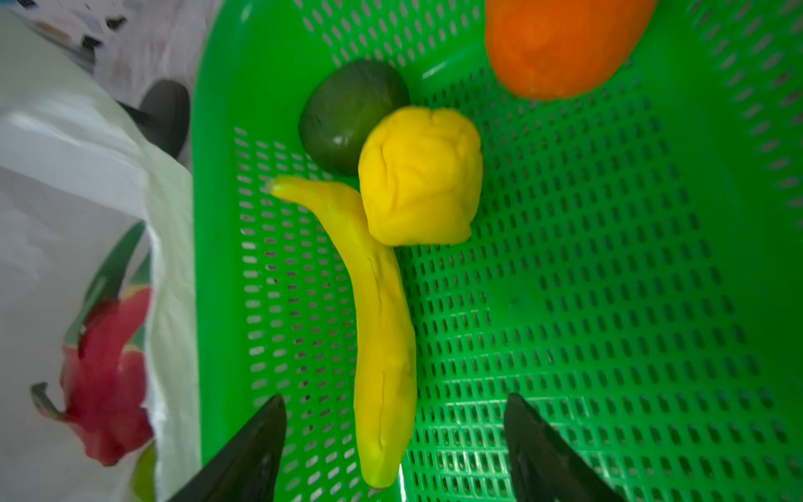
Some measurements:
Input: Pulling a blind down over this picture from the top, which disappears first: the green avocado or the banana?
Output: the green avocado
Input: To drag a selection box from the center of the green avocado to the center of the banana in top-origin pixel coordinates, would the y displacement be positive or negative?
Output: positive
